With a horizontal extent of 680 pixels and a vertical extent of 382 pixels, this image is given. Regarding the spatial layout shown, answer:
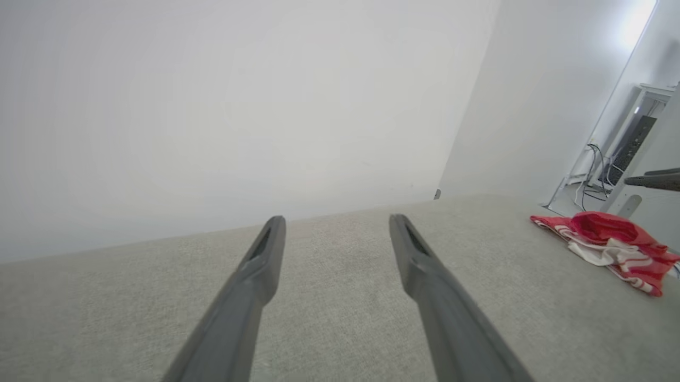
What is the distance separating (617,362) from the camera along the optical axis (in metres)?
0.20

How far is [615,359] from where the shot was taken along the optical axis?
20.0 centimetres

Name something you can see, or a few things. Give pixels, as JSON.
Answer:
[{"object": "garment", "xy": [610, 243]}]
